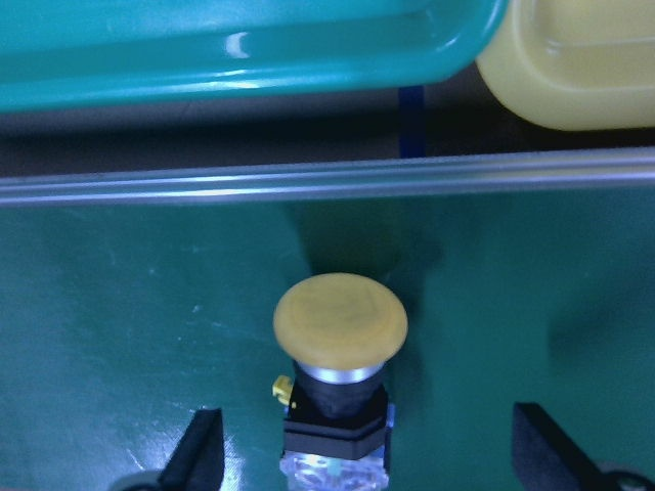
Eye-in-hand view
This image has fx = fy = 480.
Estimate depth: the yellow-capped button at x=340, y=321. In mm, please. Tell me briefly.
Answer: Looking through the camera, the yellow-capped button at x=340, y=321 is about 133 millimeters away.
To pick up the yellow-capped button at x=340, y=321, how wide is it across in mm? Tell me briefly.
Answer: To grasp the yellow-capped button at x=340, y=321, the gripper must open about 38 millimeters.
